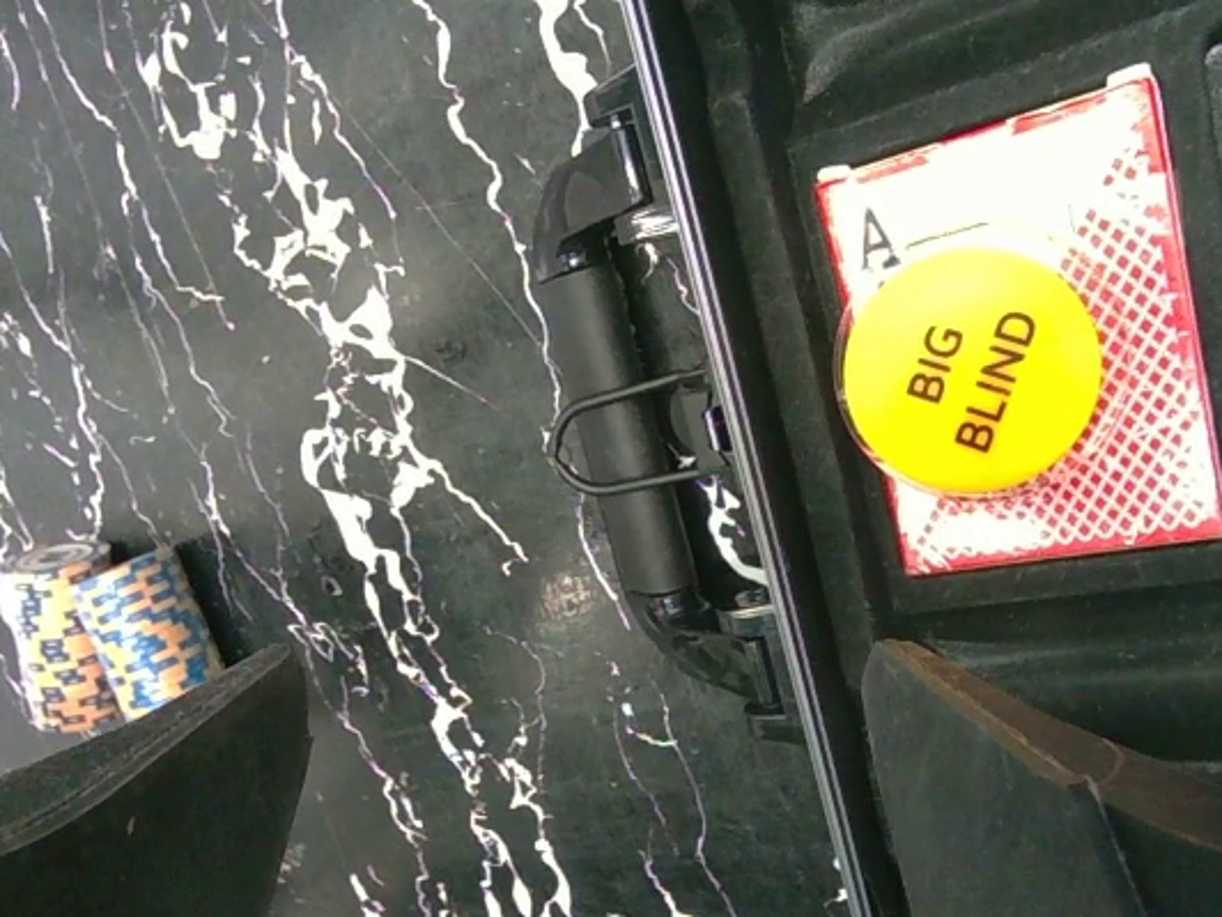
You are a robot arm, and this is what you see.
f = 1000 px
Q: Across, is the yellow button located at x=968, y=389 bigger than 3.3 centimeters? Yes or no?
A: yes
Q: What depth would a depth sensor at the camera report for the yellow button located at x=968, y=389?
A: roughly 19.7 centimeters
